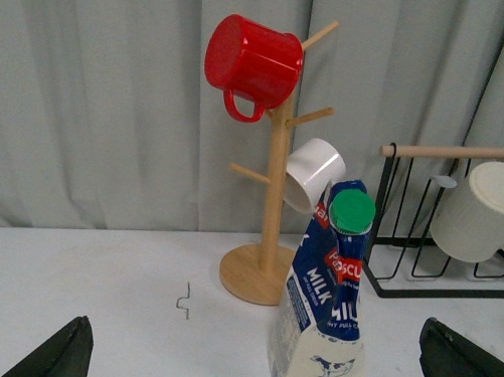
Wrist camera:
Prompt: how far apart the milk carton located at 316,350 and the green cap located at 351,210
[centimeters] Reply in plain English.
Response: The real-world distance between the milk carton located at 316,350 and the green cap located at 351,210 is approximately 11.6 centimeters.

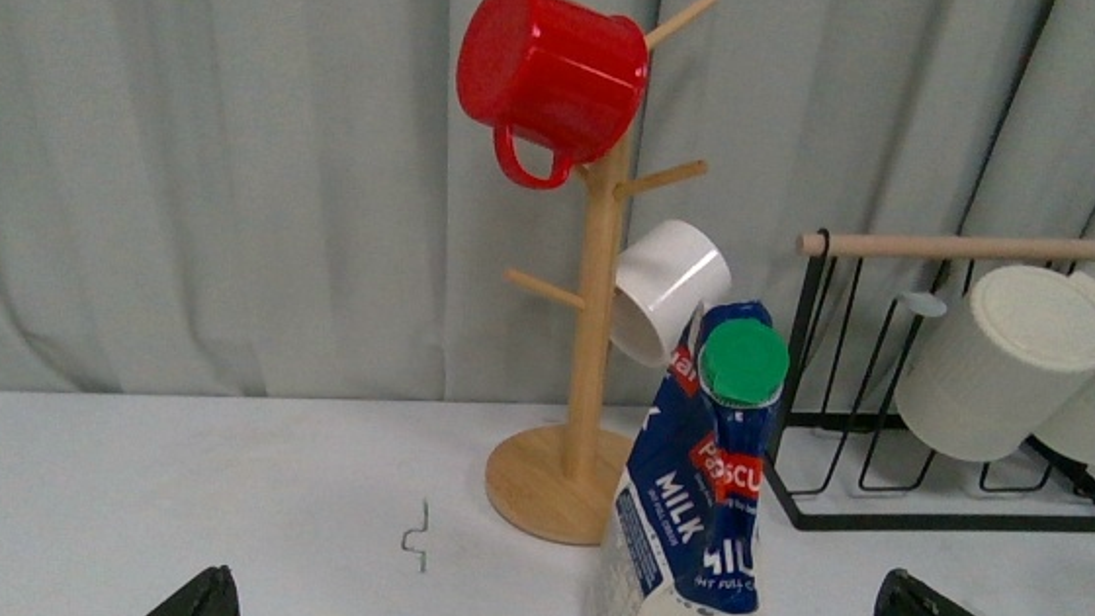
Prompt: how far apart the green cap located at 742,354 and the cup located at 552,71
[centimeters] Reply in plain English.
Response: The real-world distance between the green cap located at 742,354 and the cup located at 552,71 is approximately 16.4 centimeters.

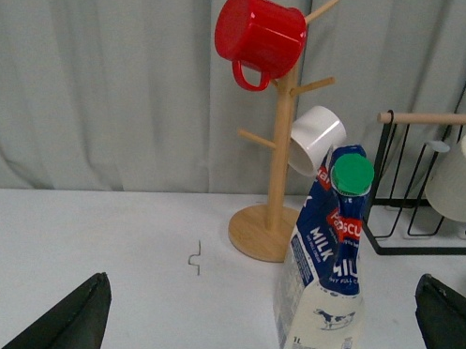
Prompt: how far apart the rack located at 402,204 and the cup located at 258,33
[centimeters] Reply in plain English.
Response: The real-world distance between the rack located at 402,204 and the cup located at 258,33 is approximately 38.7 centimeters.

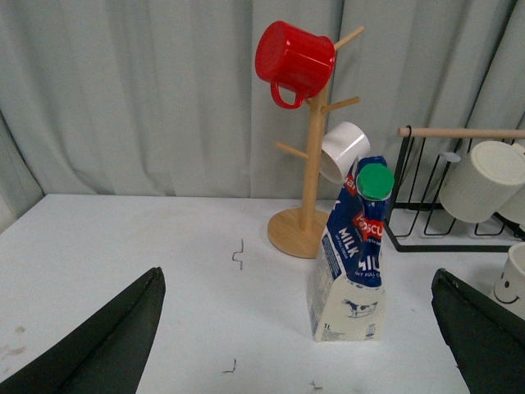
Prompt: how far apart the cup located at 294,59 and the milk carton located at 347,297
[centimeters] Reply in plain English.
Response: The real-world distance between the cup located at 294,59 and the milk carton located at 347,297 is approximately 25.4 centimeters.

